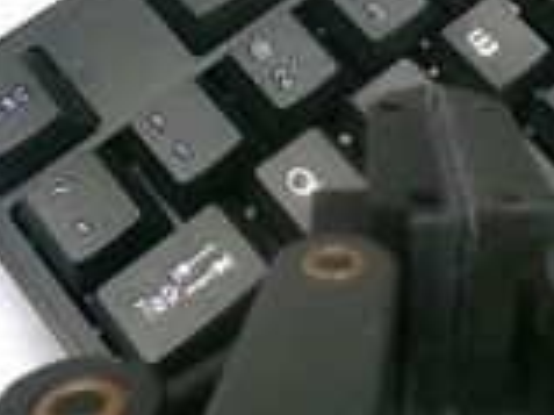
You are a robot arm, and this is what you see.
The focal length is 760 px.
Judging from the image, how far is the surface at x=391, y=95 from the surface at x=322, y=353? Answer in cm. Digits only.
5.3
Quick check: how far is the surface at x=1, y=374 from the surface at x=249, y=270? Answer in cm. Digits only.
4.9
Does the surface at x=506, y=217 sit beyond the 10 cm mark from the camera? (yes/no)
No
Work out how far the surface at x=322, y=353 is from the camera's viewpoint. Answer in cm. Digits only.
6.6
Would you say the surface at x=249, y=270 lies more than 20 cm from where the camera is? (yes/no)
No
